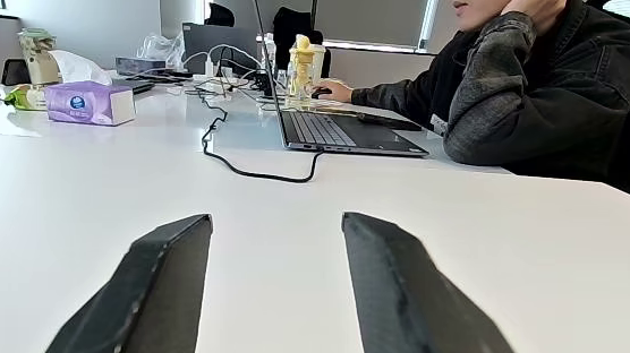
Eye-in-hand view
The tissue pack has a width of 3.0 in.
